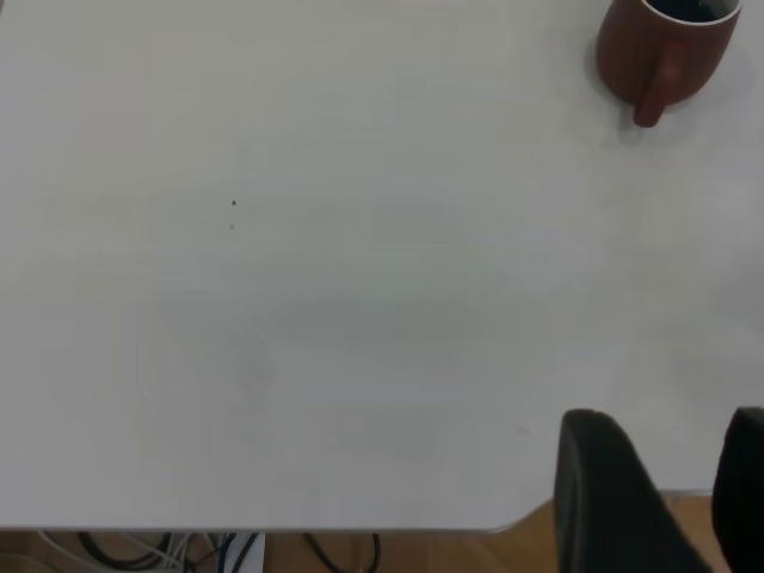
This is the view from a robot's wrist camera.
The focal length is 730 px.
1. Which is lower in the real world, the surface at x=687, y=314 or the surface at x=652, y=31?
the surface at x=687, y=314
